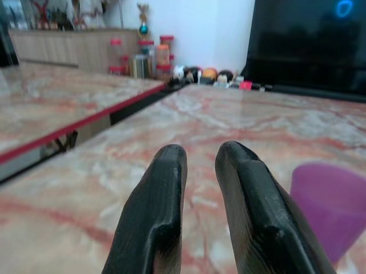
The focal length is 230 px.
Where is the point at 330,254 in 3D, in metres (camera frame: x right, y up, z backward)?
(0.142, -0.115, -0.225)

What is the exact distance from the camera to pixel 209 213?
30.1cm

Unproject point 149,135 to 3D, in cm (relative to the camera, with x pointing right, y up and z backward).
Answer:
(-8.1, 0.2, -50.5)

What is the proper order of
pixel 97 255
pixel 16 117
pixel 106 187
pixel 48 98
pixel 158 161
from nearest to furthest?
1. pixel 158 161
2. pixel 97 255
3. pixel 106 187
4. pixel 16 117
5. pixel 48 98

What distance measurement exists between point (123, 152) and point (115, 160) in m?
0.029

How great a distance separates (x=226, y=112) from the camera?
2.094 feet

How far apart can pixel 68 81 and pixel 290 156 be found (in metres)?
0.912

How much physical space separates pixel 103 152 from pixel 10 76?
926 millimetres

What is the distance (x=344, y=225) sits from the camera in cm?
20.1

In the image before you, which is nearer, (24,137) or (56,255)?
(56,255)

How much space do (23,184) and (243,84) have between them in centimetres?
110.8

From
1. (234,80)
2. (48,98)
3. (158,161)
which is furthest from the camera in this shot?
(234,80)

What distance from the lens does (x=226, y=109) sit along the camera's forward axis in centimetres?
66.4

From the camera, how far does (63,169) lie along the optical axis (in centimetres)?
38.9

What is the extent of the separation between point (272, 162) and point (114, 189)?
0.272 meters

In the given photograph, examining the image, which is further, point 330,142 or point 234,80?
point 234,80

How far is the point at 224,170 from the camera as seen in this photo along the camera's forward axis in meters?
0.095

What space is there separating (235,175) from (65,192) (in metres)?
0.335

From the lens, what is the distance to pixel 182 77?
151.4 centimetres

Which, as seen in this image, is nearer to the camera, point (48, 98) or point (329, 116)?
point (329, 116)

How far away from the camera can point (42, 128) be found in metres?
0.545

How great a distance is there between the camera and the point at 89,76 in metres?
1.032

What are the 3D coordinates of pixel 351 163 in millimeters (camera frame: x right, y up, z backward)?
(297, -47, -409)
